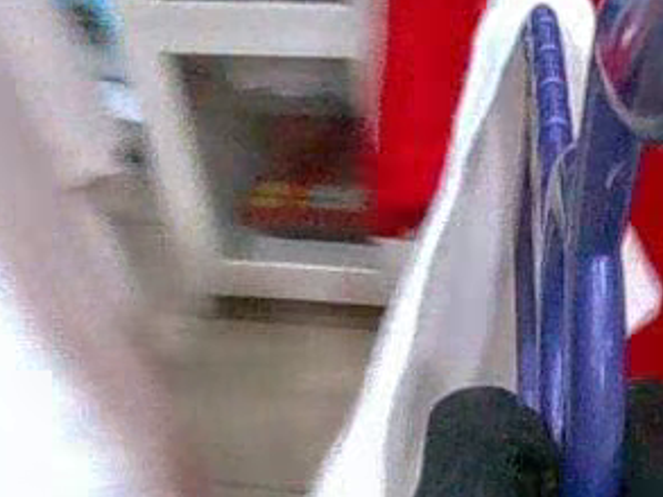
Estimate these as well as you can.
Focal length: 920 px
1. I want to know how far the point at <605, 475> is from the point at <55, 484>. I need it in cm. Return JSON.
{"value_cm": 38}
2. I want to know how far the point at <587, 177> is from the point at <93, 416>. I need it in cm. Return JSON.
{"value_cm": 38}
3. I want to know how far the point at <501, 245> is from the point at <548, 439>. I need it in cm. Return JSON.
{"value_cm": 7}
4. What's the camera's distance to the point at <93, 416>? I need it in cm. Return JSON.
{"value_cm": 42}
5. Seen from the camera, which is farther off, the point at <501, 245> or the point at <605, 475>? Return JSON.
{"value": "point at <501, 245>"}
